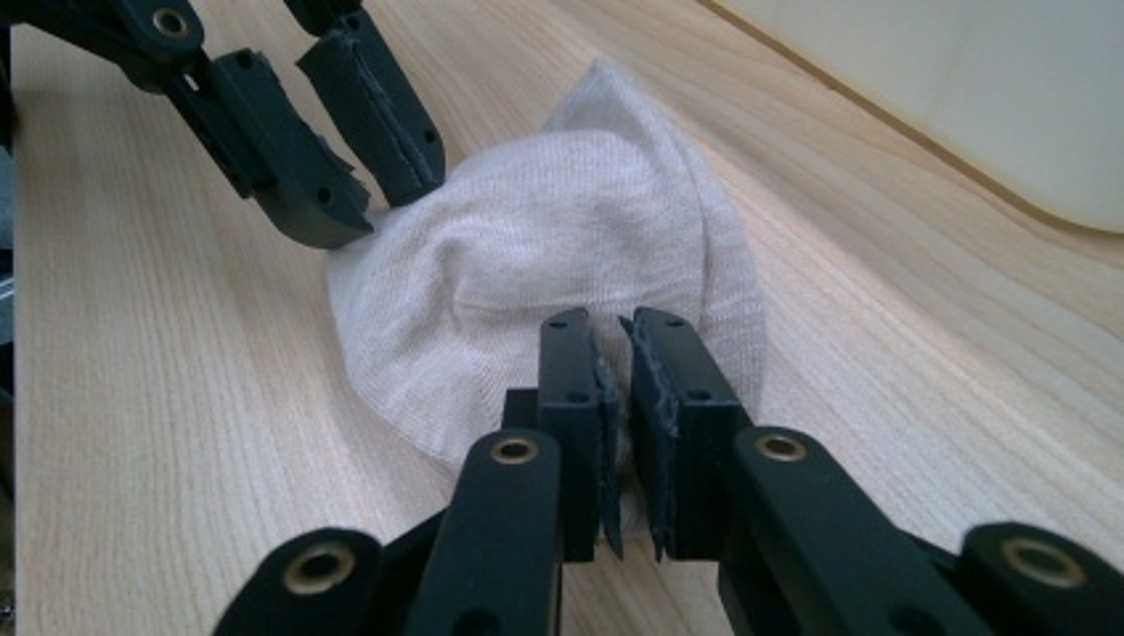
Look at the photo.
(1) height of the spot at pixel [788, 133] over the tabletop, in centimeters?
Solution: Roughly 0.0 cm.
